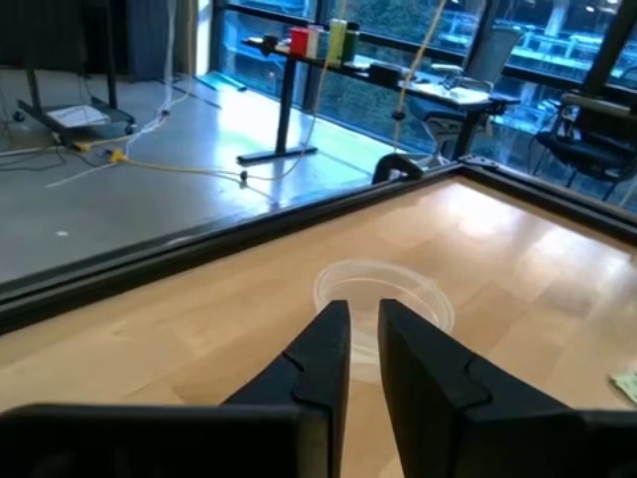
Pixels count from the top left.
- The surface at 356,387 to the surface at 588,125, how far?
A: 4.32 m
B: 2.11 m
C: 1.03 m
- C
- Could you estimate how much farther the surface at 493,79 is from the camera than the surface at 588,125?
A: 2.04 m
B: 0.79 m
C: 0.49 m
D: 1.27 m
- A
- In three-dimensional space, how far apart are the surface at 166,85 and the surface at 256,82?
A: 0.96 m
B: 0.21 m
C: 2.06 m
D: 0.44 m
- A
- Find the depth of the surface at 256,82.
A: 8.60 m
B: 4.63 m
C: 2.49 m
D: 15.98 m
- B
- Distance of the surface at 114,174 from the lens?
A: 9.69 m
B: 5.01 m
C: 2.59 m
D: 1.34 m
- C
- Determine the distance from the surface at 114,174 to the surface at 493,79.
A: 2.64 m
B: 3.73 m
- A
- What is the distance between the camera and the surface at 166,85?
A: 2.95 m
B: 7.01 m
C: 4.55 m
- C
